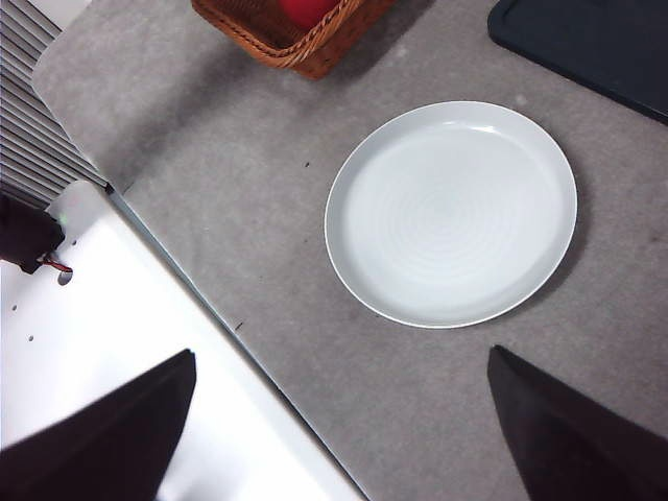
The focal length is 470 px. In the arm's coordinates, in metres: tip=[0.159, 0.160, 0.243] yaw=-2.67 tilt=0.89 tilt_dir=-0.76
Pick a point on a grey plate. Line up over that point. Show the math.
Grey plate: pixel (451, 214)
Spot straight below the gripper: (470, 432)
Error right in the image ≈ 0.005 m (measured parallel to the ground, though from here the point appears left of the landing spot)
Error up in the image ≈ 0.157 m
Image right, in the arm's axes = (cos(yaw), sin(yaw)) = (cos(-2.67), sin(-2.67)) = (-0.891, -0.454)
Image up, in the arm's axes = (-sin(yaw), cos(yaw)) = (0.454, -0.891)
Move = error right · image right + error up · image up = 0.005 · (-0.891, -0.454) + 0.157 · (0.454, -0.891) = (0.067, -0.142) m
Target = tip + move = (0.159, 0.160) + (0.067, -0.142) = (0.226, 0.018) m
Length of the move = √(0.067² + (-0.142)²) = 0.157 m
Lined up already (within 0.02 m)? 0.157 ≥ 0.02, so no
